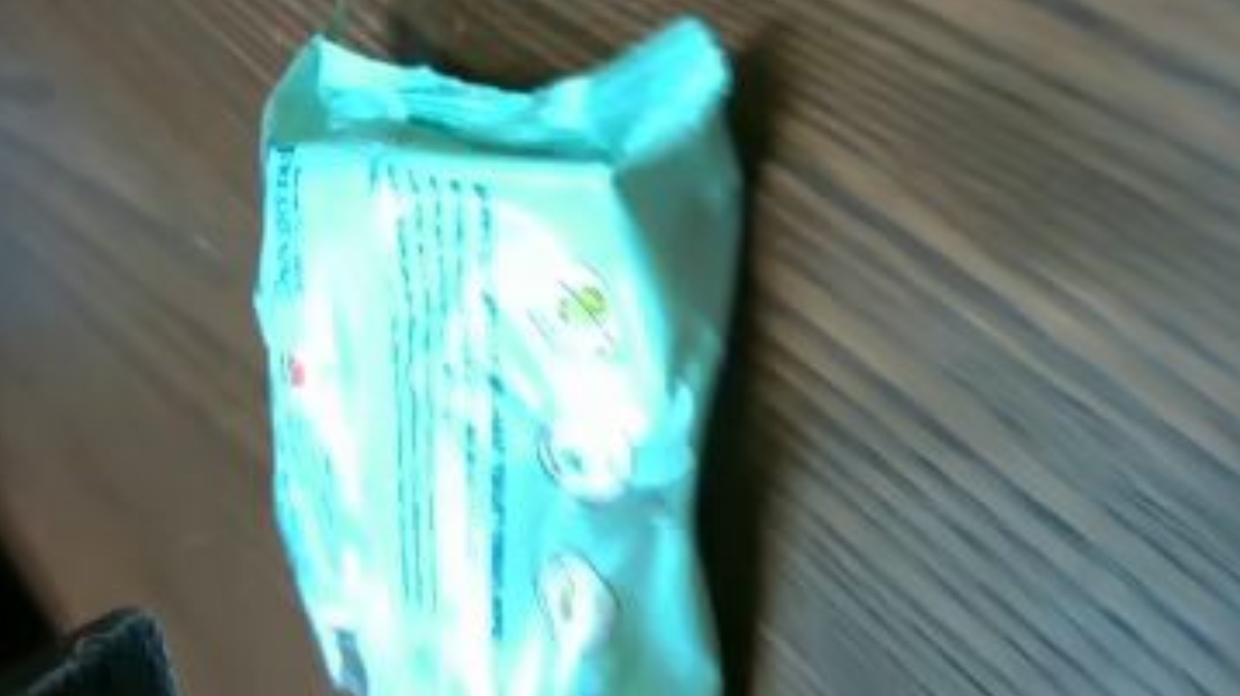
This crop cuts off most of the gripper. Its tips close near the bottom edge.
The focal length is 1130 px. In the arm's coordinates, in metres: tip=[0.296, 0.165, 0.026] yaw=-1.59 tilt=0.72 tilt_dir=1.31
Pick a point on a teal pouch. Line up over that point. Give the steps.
Teal pouch: at (500, 226)
Where the gripper would land: (926, 517)
Gap right in the image ≈ -0.041 m
Gap up in the image ≈ 0.030 m
Image right, in the arm's axes = (cos(yaw), sin(yaw)) = (cos(-1.59), sin(-1.59)) = (-0.019, -1.000)
Image up, in the arm's axes = (-sin(yaw), cos(yaw)) = (1.000, -0.019)
Move = gap right × image right + gap up × image up = -0.041 × (-0.019, -1.000) + 0.030 × (1.000, -0.019) = (0.031, 0.040) m
Target = tip + move = (0.296, 0.165) + (0.031, 0.040) = (0.327, 0.205) m
Length of the move = √(0.031² + 0.040²) = 0.051 m
Lined up before the move (within 0.02 m)? 0.051 ≥ 0.02, so no
